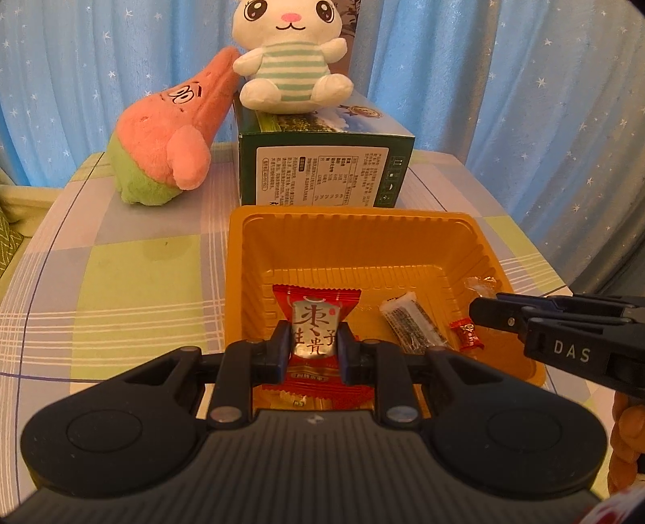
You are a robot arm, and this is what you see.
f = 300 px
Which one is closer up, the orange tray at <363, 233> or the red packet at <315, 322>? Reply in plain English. Going with the red packet.
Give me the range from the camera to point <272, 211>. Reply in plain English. Its depth is about 27.8 centimeters.
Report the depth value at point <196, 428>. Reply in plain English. 5.4 centimeters from the camera.
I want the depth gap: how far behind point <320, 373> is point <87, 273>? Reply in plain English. I'd say 14.0 centimeters.
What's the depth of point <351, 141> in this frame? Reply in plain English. That's 30.8 centimeters.
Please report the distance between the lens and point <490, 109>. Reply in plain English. I'd say 58.4 centimeters.
